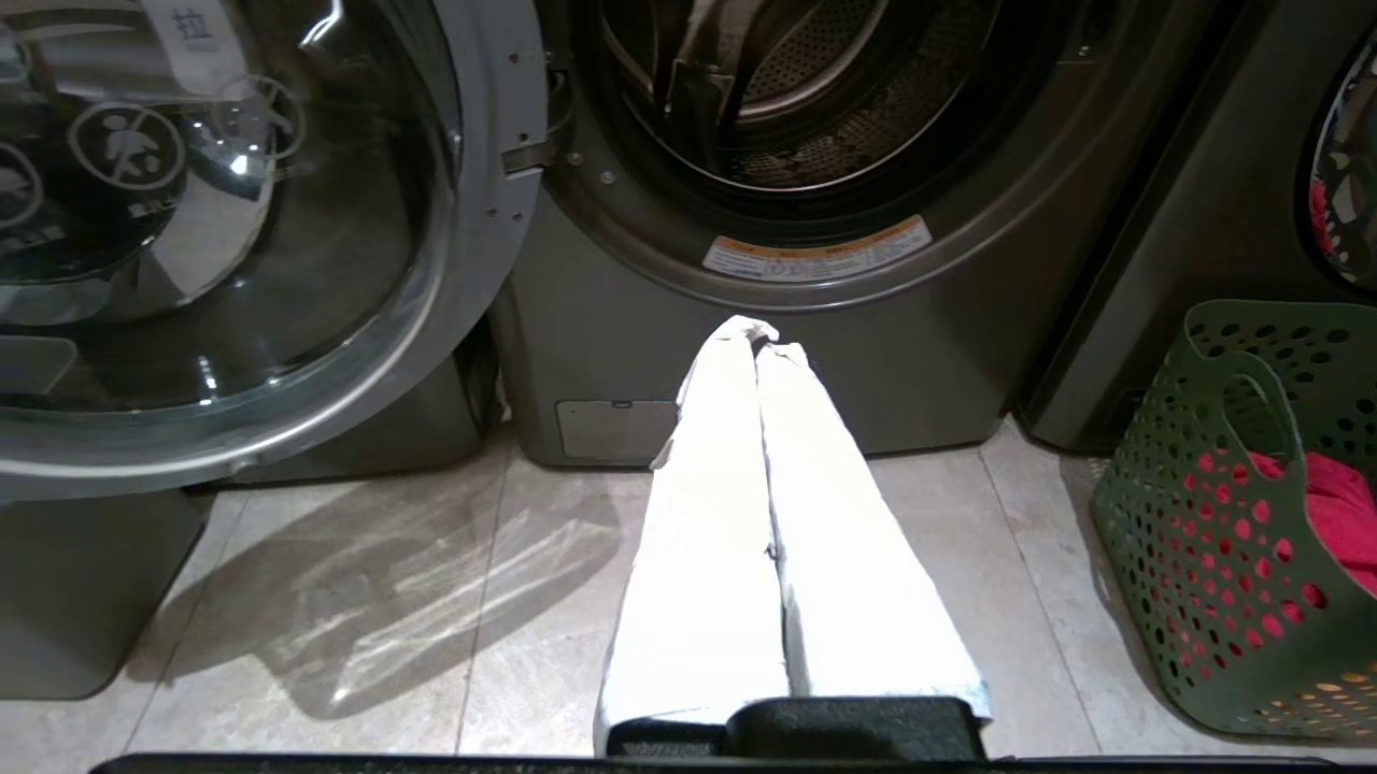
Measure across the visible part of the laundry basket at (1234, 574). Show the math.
Real size: about 44.4 cm
Edges: (1234, 301), (1234, 731)
Apparent size = 731 - 301 = 430 px
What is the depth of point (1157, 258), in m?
0.75
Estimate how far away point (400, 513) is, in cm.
89.9
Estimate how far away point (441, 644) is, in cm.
78.0
